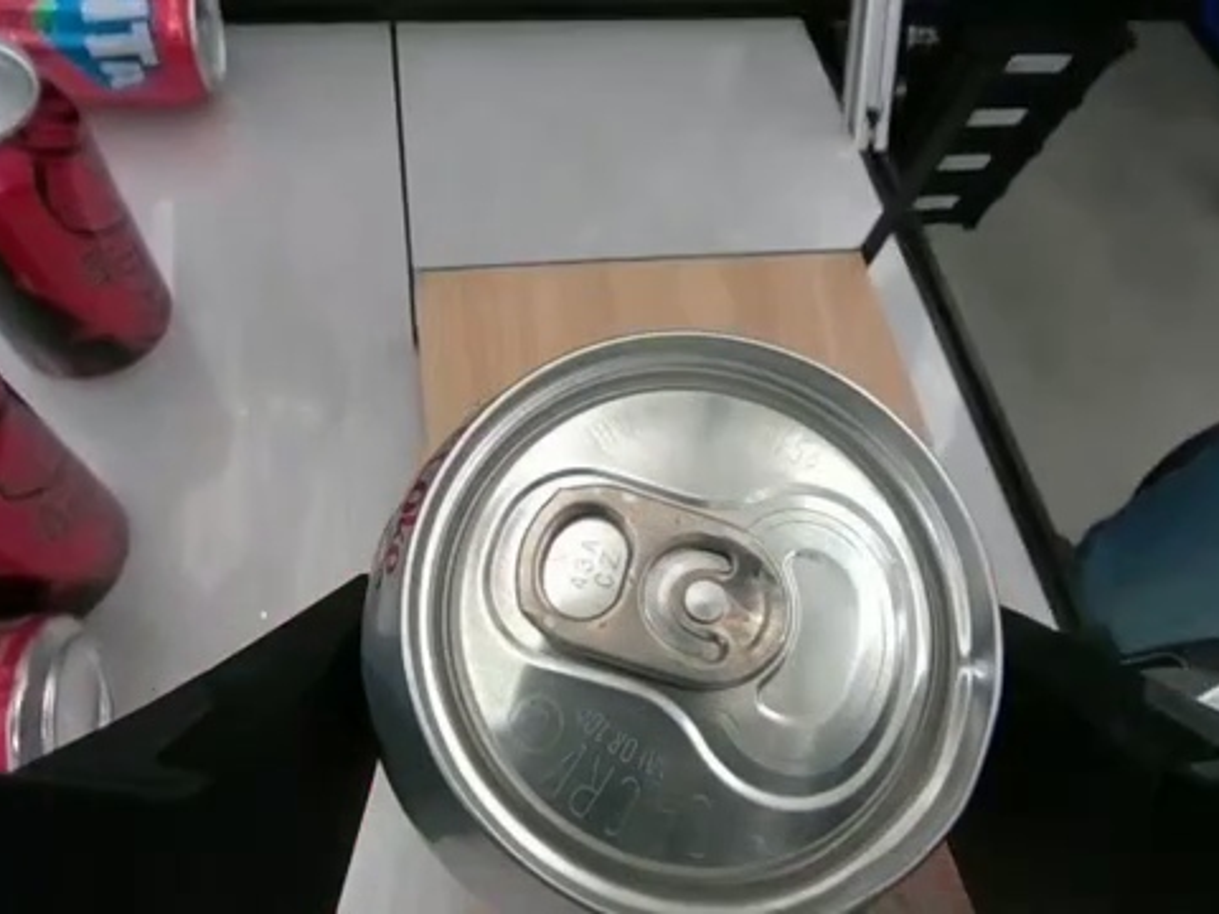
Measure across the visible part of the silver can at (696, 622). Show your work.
Real span ~ 6.2 cm
Opposite edges: (369, 622), (996, 622)
Apparent span = 996 - 369 = 627 px
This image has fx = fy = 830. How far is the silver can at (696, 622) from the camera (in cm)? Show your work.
Distance from the camera = focal length * real span / apparent span = 830 * 6.2 / 627 = 8.2 cm
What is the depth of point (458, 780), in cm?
7.4
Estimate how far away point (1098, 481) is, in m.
1.301
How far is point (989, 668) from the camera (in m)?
0.078
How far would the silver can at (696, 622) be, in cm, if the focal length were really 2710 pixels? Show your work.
Distance from the camera = focal length * real span / apparent span = 2710 * 6.2 / 627 = 26.8 cm
